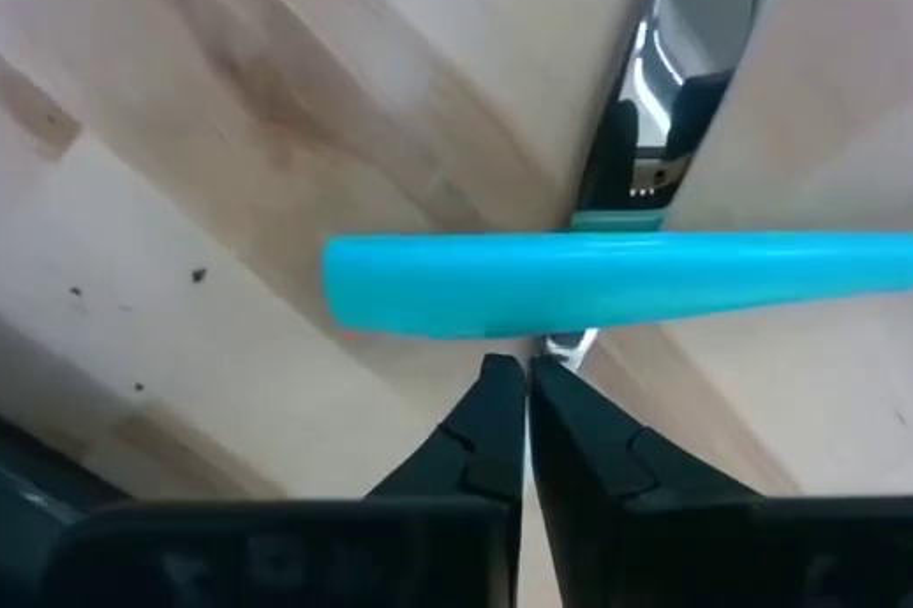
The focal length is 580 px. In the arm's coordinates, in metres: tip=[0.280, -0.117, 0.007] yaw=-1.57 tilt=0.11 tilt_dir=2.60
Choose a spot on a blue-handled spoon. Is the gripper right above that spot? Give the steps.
Blue-handled spoon: pixel (626, 284)
Going straight down, the gripper lands at: (536, 349)
Gap right in the image ~ 0.014 m
Gap up in the image ~ 0.023 m
Image right, in the arm's axes = (cos(yaw), sin(yaw)) = (cos(-1.57), sin(-1.57)) = (0.001, -1.000)
Image up, in the arm's axes = (-sin(yaw), cos(yaw)) = (1.000, 0.001)
Move = gap right * image right + gap up * image up = 0.014 * (0.001, -1.000) + 0.023 * (1.000, 0.001) = (0.023, -0.014) m
Goal = tip + move = (0.280, -0.117) + (0.023, -0.014) = (0.303, -0.131) m
Distance to move = sqrt(0.023**2 + (-0.014)**2) = 0.027 m
Lined up (within 0.02 m)? 0.027 >= 0.02, so no
